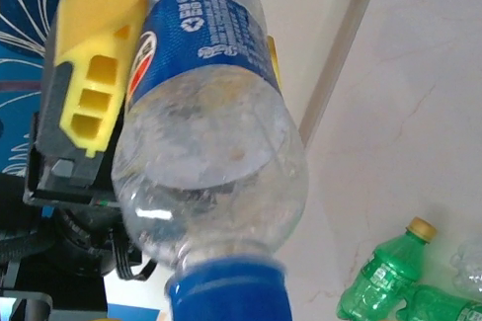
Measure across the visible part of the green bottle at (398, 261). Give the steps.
True size ≈ 15.1 cm
Edge pixels: (351, 320), (429, 224)
Size in the image = √((429 − 351)² + (320 − 224)²) = 124 px
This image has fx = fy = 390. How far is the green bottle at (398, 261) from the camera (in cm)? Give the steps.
Distance from the camera = focal length × true size ÷ size in the image = 390 × 15.1 ÷ 124 = 47.5 cm
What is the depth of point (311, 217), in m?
0.669
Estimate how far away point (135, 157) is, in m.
0.098
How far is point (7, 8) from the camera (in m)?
0.512
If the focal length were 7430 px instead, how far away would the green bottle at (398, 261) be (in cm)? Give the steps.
Distance from the camera = focal length × true size ÷ size in the image = 7430 × 15.1 ÷ 124 = 904.8 cm
